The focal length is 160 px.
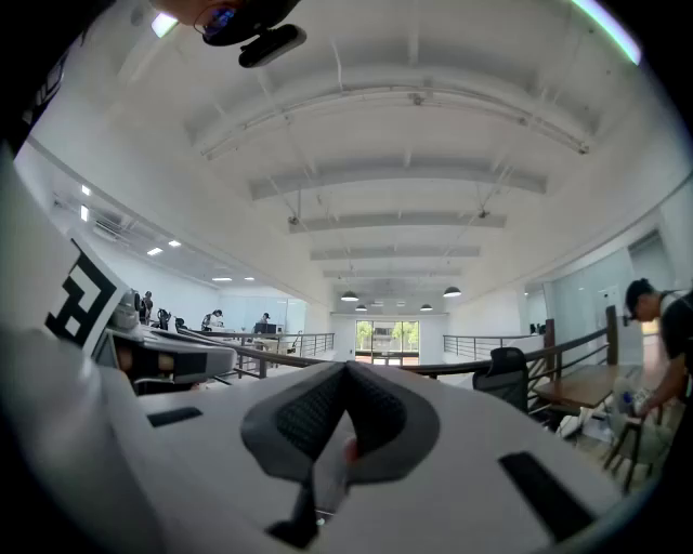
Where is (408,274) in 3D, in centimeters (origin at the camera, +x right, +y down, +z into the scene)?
(223.0, -14.4, 581.3)

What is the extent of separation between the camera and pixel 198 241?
181.1cm

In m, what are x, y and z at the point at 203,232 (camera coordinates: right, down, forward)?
(-2.133, -0.677, 1.870)

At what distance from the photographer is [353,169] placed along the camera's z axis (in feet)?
7.661

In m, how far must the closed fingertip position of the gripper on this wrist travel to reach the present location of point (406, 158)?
2.810

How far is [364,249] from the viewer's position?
16.730ft

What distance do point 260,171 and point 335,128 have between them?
142.3 cm

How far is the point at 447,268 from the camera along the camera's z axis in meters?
5.486

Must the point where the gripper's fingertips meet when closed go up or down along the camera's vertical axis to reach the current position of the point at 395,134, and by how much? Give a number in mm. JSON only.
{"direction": "up", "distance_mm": 1961}

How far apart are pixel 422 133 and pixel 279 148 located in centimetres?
197.8

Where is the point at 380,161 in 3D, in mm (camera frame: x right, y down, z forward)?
(493, -1794, 2167)

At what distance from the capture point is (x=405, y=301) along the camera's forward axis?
6.698 metres

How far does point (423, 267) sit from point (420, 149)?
4.402 meters

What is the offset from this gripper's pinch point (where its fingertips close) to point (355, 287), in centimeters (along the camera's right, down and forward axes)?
(31.1, 33.4, 673.9)

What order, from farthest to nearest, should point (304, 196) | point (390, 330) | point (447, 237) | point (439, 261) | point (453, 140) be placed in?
point (390, 330), point (439, 261), point (447, 237), point (304, 196), point (453, 140)

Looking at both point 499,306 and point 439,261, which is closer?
point 499,306

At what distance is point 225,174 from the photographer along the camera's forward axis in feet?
6.953

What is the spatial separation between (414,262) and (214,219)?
5.458 meters

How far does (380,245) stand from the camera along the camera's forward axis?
4843 mm

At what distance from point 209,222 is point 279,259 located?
1.913 meters

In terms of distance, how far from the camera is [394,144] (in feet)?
6.074

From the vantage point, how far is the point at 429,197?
2.874 metres

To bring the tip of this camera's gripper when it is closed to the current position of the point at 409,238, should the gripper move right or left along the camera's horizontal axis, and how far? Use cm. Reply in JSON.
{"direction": "right", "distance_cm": 173.1}

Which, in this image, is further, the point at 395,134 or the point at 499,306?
the point at 499,306

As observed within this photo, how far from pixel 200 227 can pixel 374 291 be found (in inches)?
241.45

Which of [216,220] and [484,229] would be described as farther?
[484,229]

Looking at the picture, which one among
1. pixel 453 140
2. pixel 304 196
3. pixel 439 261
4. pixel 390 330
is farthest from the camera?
pixel 390 330
